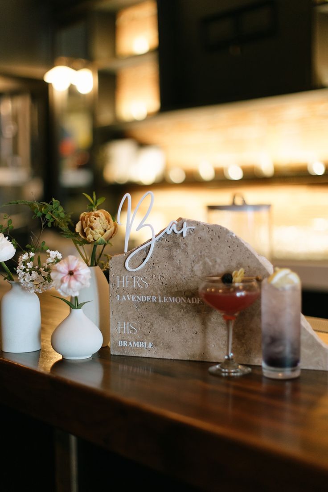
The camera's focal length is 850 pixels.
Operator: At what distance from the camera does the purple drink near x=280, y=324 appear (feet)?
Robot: About 3.9 ft.
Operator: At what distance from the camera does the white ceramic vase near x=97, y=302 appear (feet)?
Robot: About 4.6 ft.
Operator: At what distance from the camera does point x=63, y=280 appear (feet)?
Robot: About 4.2 ft.
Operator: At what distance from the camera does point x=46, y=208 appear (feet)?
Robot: About 4.6 ft.
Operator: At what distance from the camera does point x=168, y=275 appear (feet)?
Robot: About 4.4 ft.
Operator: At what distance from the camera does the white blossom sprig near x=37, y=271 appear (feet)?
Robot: About 4.5 ft.
